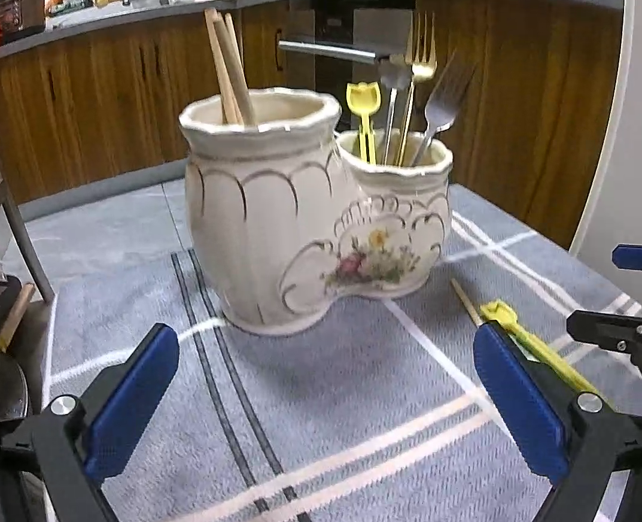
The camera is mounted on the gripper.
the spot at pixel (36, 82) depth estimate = 98.9 cm
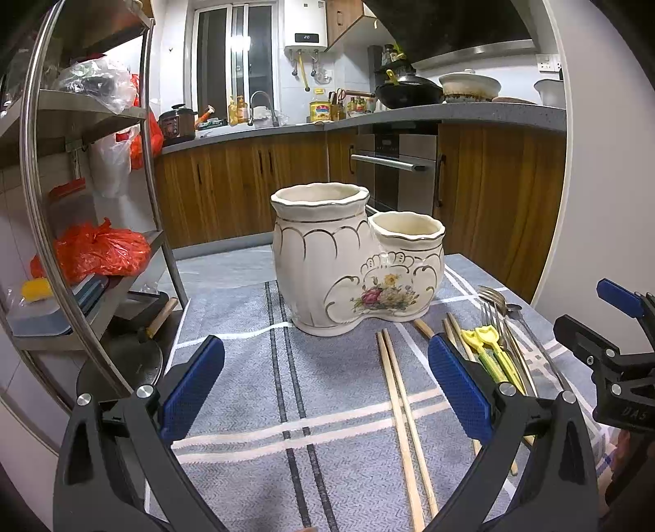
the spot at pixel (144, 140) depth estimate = 57.4 cm
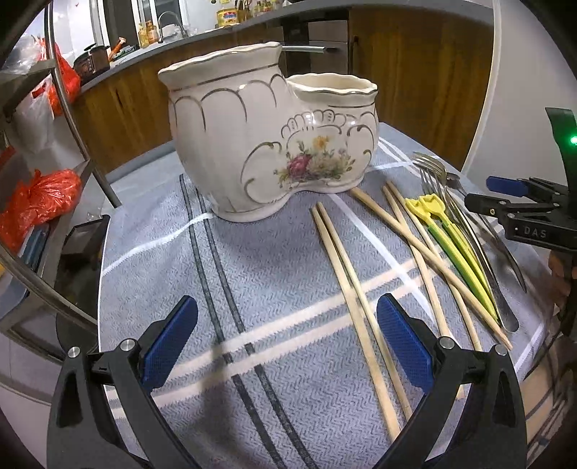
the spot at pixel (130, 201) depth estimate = 22.0 cm
